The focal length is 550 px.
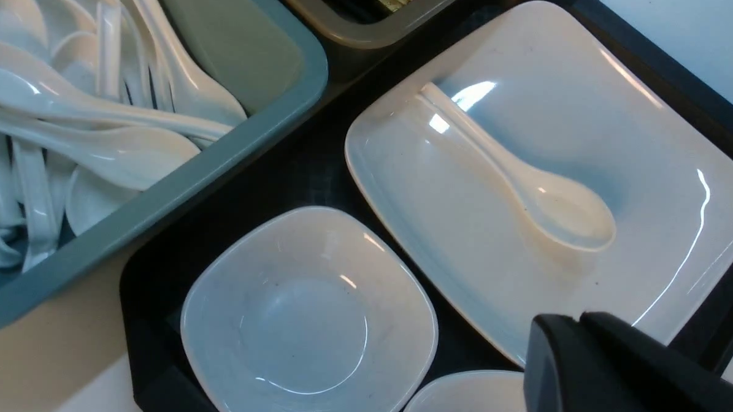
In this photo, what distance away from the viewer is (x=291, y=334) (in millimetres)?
321

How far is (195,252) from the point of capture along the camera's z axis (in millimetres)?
331

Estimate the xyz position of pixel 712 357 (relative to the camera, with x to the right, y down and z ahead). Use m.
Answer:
(0.226, 0.099, 0.365)

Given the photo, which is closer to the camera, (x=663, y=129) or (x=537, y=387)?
(x=537, y=387)

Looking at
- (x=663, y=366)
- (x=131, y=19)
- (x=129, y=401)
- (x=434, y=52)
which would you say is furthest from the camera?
(x=434, y=52)

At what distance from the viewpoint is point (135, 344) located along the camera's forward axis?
0.291 m

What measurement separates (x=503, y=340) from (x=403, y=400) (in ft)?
0.257

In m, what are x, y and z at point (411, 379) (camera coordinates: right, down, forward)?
(0.024, 0.095, 0.301)

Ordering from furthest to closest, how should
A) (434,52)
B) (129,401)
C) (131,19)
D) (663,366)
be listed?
(434,52) > (131,19) > (129,401) > (663,366)

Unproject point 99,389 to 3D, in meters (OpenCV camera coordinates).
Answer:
(-0.143, 0.098, 0.294)

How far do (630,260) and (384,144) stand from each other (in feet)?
0.612

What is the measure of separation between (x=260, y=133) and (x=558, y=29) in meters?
0.285

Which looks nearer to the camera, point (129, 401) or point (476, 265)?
point (129, 401)

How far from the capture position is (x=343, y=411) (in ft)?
0.985

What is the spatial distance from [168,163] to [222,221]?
4.8 centimetres

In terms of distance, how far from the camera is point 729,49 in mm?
496

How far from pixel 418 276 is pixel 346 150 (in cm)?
9.2

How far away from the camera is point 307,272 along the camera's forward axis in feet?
1.098

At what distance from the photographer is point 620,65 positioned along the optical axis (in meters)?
0.444

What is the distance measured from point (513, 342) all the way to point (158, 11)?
30.6 centimetres

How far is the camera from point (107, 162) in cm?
31.8

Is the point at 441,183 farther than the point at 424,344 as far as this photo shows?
Yes

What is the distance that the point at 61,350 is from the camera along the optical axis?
0.298 metres
